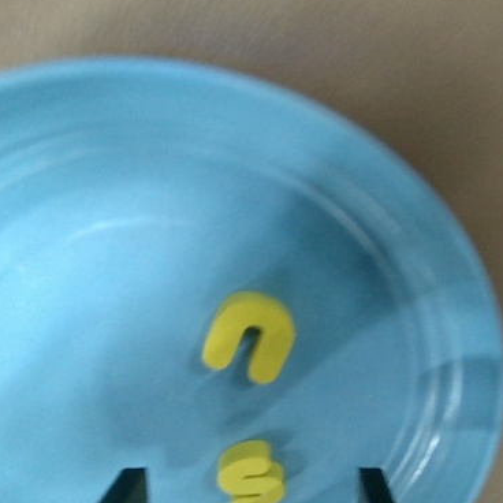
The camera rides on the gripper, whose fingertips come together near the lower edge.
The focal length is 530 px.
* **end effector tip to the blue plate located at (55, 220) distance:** 3.9 inches
